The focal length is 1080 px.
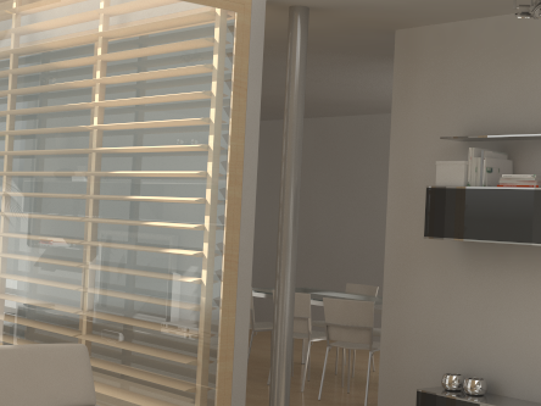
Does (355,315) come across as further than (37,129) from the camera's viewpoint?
Yes

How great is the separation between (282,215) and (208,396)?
1135 mm

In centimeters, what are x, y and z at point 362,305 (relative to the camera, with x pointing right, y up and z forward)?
(72, -80, 839)

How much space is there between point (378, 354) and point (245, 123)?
5.87 meters

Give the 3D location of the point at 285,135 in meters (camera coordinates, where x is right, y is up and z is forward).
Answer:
(0.09, 0.40, 6.46)

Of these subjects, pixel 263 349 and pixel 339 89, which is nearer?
pixel 339 89

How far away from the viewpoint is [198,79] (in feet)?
20.0

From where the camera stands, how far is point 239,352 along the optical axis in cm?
630

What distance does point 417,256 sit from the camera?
22.3 ft

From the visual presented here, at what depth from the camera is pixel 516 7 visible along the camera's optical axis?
546cm

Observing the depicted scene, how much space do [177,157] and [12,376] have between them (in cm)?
182

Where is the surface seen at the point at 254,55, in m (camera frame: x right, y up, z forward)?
(-0.09, 0.86, 6.32)

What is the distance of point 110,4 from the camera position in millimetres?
5758

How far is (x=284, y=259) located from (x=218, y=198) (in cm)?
57

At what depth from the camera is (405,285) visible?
6.88 metres

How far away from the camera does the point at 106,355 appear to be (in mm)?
5793

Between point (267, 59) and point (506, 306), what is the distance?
11.2 ft

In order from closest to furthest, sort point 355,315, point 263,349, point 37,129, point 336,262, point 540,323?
point 37,129 → point 540,323 → point 355,315 → point 263,349 → point 336,262

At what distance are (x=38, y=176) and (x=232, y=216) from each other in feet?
3.92

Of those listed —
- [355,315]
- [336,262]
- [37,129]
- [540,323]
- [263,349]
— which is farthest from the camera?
[336,262]

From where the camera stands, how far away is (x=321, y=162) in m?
13.6

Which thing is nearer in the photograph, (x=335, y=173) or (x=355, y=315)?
(x=355, y=315)

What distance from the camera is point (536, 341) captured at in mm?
6011
